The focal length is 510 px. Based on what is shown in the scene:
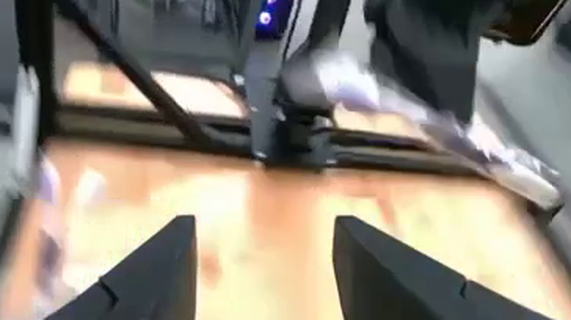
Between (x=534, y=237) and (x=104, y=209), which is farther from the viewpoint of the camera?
(x=534, y=237)

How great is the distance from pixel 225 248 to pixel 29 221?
0.238 m

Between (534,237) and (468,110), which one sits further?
(534,237)

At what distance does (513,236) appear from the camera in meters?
0.777

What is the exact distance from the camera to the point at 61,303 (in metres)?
0.508

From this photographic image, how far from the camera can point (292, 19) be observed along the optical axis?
8.772 feet

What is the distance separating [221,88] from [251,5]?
118.5 centimetres

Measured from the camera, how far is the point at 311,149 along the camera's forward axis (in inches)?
30.34

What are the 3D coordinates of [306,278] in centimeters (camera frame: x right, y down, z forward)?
(2.3, 14.2, 62.4)

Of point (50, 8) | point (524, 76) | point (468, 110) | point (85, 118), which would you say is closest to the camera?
point (468, 110)

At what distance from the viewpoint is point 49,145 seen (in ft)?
2.209

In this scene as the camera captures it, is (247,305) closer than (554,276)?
Yes

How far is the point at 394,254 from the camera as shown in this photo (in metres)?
0.088

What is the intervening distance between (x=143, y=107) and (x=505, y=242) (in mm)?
559

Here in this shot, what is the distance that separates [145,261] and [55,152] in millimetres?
658

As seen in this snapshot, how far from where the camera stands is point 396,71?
280 mm

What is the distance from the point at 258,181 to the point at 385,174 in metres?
0.207

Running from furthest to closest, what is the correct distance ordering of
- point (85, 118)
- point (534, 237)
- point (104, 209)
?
1. point (534, 237)
2. point (85, 118)
3. point (104, 209)

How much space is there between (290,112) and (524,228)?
38.7 centimetres

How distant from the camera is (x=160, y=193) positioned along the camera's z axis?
26.06 inches

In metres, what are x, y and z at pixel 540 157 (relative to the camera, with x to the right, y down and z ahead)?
(1.199, -0.013, 2.577)

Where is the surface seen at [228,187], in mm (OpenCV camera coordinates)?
(-81, 38, 704)

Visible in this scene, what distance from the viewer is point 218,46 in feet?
7.128
